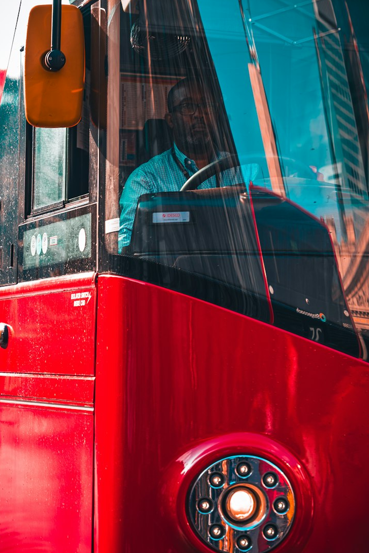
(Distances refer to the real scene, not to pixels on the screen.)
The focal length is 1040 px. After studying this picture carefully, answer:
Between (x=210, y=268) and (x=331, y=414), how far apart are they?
605mm

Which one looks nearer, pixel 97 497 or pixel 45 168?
pixel 97 497

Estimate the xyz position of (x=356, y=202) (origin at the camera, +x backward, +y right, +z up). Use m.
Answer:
(-3.46, 0.57, 0.25)

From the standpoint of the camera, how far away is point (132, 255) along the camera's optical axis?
332 centimetres

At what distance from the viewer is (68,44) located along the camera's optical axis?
351 centimetres

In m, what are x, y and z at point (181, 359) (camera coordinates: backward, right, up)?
(-3.28, -0.01, -0.26)

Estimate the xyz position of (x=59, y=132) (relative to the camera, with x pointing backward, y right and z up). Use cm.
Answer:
(-385, -46, 54)

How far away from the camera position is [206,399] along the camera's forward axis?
3.27 meters

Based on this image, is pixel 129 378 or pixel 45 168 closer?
pixel 129 378

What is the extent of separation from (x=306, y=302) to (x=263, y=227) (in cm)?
28

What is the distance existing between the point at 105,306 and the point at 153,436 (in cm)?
44

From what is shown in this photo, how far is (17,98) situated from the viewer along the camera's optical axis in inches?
170

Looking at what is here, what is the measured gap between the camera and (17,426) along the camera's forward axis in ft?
13.1

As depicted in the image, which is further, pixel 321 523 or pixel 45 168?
pixel 45 168

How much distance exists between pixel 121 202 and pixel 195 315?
444mm

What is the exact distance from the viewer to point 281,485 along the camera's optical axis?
10.6ft

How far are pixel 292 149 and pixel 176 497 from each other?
47.0 inches

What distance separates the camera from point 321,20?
11.5 feet

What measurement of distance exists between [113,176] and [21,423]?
3.66ft

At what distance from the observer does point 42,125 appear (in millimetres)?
3469

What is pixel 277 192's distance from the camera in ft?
11.3
